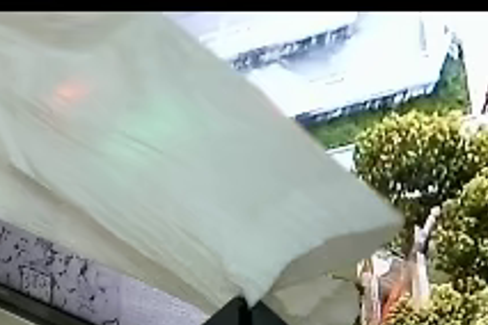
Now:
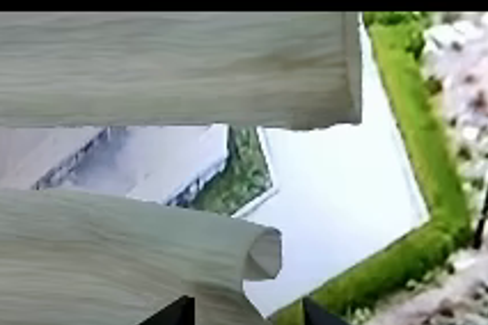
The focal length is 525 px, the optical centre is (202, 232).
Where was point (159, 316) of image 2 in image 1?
on the gripper
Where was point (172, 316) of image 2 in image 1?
on the gripper
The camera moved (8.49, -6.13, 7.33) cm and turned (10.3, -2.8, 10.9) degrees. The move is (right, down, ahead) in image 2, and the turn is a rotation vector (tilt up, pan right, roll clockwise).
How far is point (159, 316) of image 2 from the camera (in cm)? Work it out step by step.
In image 1: it moves with the camera, so can't triangulate
Depth ≈ 14.6 cm
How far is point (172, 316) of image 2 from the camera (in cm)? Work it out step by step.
In image 1: it moves with the camera, so can't triangulate
Depth ≈ 14.6 cm
